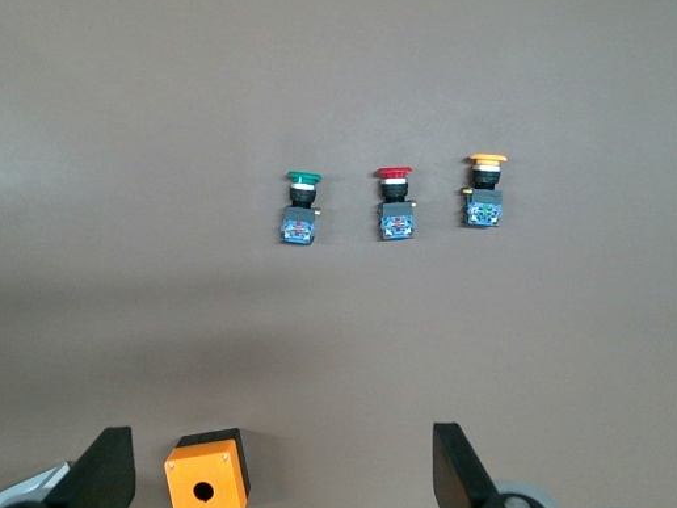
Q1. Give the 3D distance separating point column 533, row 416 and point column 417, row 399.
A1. 135 mm

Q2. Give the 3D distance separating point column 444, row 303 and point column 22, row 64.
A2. 546 mm

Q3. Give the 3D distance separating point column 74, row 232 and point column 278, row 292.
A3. 244 mm

